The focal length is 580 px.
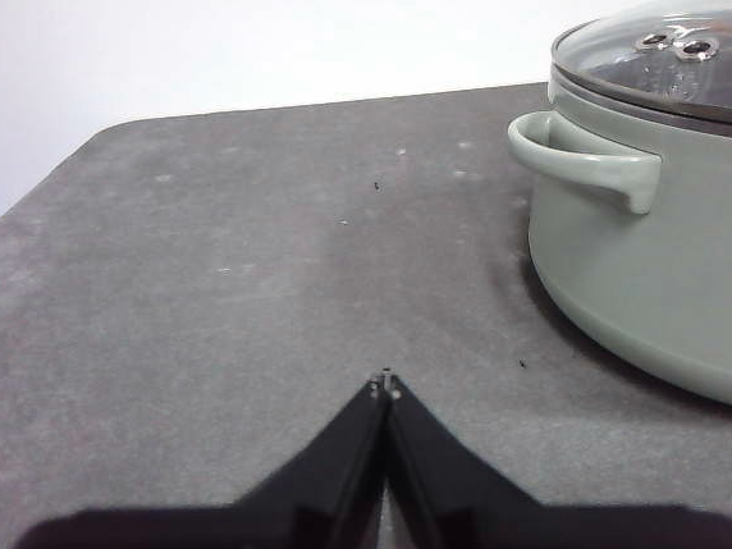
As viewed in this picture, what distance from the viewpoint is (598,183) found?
230 millimetres

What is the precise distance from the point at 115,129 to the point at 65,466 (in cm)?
58.8

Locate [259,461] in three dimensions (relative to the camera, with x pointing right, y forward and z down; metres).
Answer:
(-0.049, 0.271, 0.087)

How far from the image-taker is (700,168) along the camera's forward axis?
21.2 centimetres

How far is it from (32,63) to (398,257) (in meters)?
0.60

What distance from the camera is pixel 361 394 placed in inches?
4.60

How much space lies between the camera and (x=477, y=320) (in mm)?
342

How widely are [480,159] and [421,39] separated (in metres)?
0.27

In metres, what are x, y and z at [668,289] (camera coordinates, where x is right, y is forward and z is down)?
(0.127, 0.241, 0.006)

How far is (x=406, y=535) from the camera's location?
0.10 metres

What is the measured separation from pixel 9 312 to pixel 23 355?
0.06 meters

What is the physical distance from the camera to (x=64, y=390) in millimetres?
327

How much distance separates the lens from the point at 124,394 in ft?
1.05

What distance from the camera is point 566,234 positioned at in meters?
0.28

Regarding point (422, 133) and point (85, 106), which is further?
point (85, 106)

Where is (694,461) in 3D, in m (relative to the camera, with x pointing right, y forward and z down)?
(0.140, 0.244, 0.080)

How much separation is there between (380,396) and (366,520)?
25mm

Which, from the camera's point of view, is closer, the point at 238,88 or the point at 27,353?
the point at 27,353

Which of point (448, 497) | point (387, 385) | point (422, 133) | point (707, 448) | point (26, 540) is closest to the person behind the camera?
point (26, 540)

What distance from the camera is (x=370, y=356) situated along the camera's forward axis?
325 mm

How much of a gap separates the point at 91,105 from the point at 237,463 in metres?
0.66

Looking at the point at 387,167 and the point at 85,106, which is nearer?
the point at 387,167

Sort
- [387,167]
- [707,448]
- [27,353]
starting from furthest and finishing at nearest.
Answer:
[387,167] → [27,353] → [707,448]
